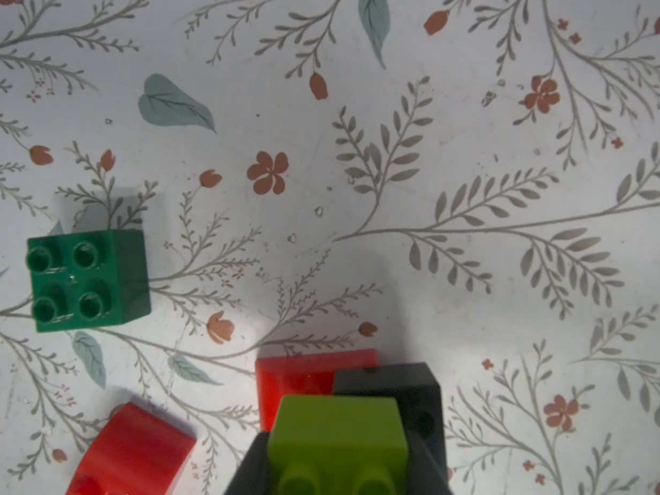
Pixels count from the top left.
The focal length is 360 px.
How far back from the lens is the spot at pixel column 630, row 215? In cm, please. 13.5 centimeters.
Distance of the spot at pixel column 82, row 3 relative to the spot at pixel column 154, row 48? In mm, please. 33 millimeters.
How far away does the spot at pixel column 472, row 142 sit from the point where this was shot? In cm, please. 13.7 centimeters.
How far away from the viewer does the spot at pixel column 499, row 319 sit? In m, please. 0.138 meters.
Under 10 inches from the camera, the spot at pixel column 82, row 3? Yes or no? Yes.
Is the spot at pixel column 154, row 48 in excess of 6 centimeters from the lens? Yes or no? Yes.
